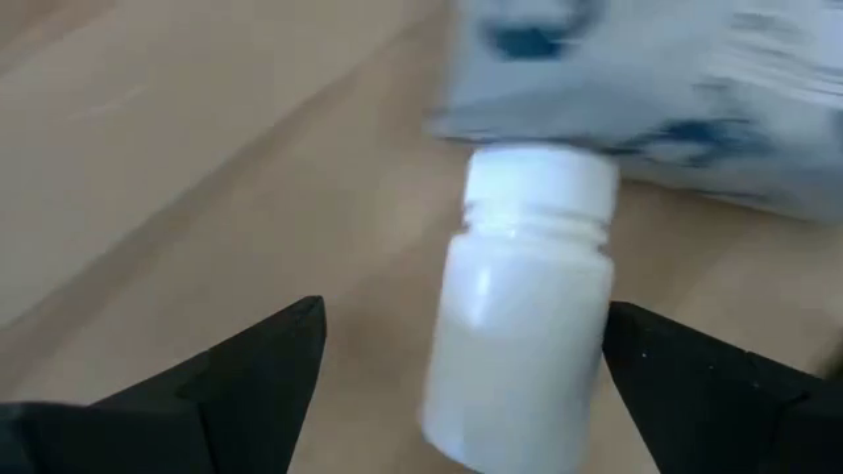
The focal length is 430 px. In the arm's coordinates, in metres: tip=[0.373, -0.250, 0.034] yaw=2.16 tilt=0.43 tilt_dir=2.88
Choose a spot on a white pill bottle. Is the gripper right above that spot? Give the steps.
White pill bottle: at (519, 316)
Going straight down, the gripper lands at: (464, 315)
Error right in the picture ≈ 0.004 m
Error up in the picture ≈ 0.004 m
Picture right, in the arm's axes = (cos(yaw), sin(yaw)) = (cos(2.16), sin(2.16)) = (-0.556, 0.831)
Picture up, in the arm's axes = (-sin(yaw), cos(yaw)) = (-0.831, -0.556)
Move = error right * picture right + error up * picture up = 0.004 * (-0.556, 0.831) + 0.004 * (-0.831, -0.556) = (-0.006, 0.001) m
Goal = tip + move = (0.373, -0.250) + (-0.006, 0.001) = (0.367, -0.249) m
Distance to move = sqrt((-0.006)^2 + 0.001^2) = 0.006 m
Lined up (within 0.02 m)? 0.006 < 0.02, so yes
